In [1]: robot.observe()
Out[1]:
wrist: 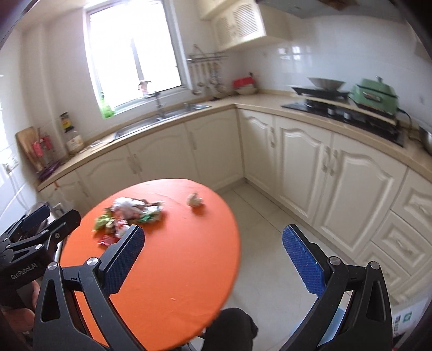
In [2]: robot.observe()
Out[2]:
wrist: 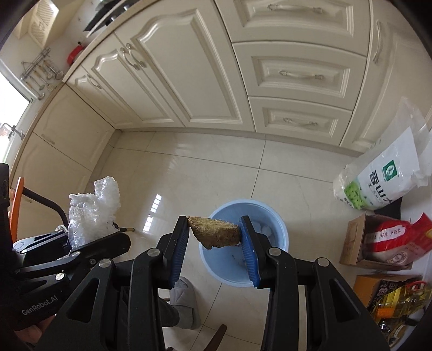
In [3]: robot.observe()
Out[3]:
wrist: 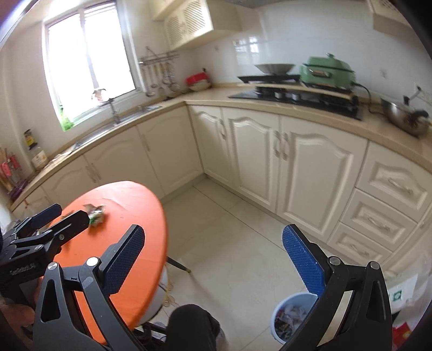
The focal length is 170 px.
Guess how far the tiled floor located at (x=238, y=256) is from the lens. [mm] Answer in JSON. {"result_mm": 929}
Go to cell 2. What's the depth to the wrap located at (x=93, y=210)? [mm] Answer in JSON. {"result_mm": 110}
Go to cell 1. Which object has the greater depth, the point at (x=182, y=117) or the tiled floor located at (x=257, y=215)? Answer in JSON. {"result": "tiled floor located at (x=257, y=215)"}
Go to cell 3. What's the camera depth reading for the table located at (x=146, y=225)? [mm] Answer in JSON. {"result_mm": 352}
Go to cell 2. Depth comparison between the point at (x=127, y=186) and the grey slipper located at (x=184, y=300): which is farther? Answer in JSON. {"result": "point at (x=127, y=186)"}
